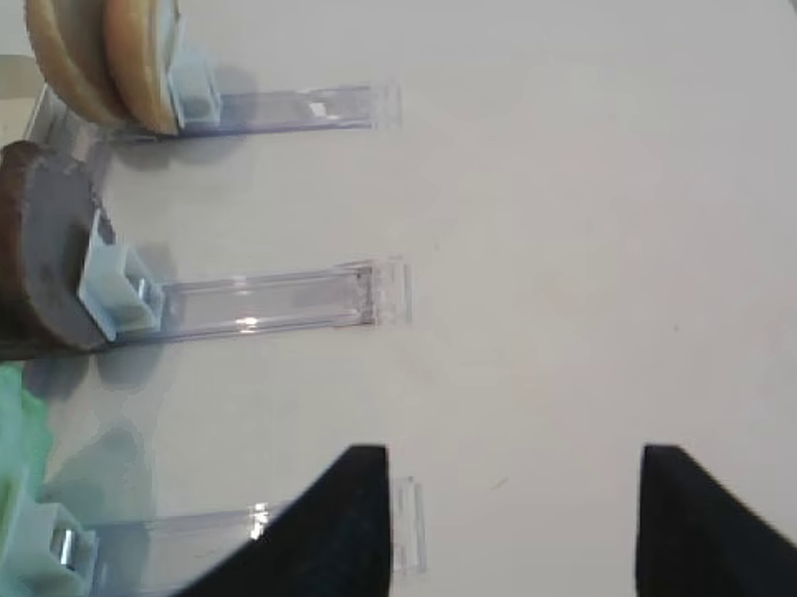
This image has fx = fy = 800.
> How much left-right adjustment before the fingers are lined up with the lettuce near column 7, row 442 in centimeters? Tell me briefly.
18.0 cm to the left.
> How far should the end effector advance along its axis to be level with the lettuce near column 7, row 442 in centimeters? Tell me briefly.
15.2 cm.
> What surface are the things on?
They are on a plain, smooth, pale surface with a few small marks.
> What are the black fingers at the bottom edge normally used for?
They are gripper fingers, used for grasping and holding objects.
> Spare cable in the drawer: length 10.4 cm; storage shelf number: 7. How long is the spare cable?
10.4 cm
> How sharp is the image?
Somewhat soft and grainy
